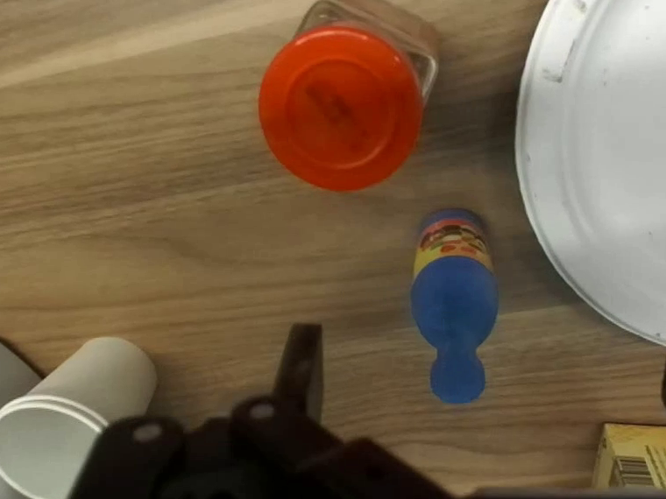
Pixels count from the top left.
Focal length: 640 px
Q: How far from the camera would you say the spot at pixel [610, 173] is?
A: roughly 26.9 centimetres
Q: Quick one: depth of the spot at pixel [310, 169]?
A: roughly 17.6 centimetres
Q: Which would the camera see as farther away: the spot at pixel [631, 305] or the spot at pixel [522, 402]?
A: the spot at pixel [522, 402]
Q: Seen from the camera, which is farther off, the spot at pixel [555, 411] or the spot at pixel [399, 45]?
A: the spot at pixel [555, 411]
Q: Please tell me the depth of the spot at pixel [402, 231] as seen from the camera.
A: roughly 29.7 centimetres
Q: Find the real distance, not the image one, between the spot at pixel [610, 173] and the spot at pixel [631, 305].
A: roughly 5.9 centimetres
